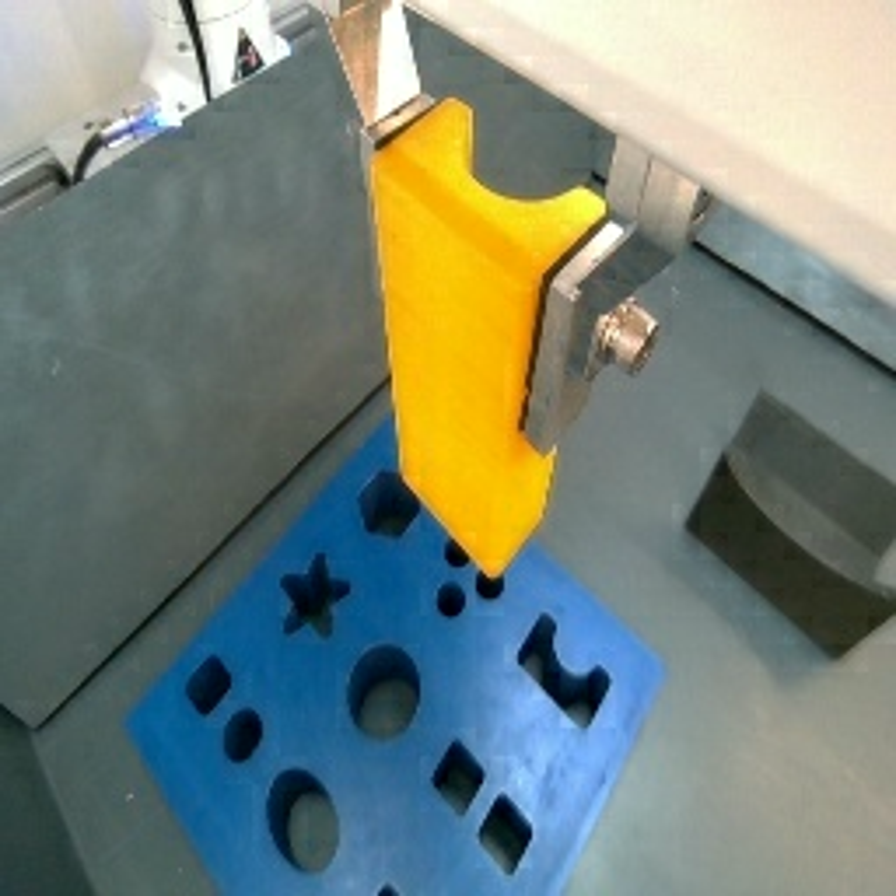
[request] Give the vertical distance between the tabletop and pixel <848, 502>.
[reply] 1.6 centimetres
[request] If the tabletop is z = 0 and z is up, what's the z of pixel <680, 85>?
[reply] 34.0 centimetres
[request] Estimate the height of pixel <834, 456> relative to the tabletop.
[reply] 2.8 centimetres
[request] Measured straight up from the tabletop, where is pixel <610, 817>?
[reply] 0.0 centimetres
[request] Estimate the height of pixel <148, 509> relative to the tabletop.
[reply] 4.4 centimetres
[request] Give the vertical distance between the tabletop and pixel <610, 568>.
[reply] 0.0 centimetres
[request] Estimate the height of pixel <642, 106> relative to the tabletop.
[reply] 33.6 centimetres
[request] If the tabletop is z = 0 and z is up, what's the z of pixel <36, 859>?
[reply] 3.1 centimetres
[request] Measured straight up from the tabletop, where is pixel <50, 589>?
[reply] 5.2 centimetres
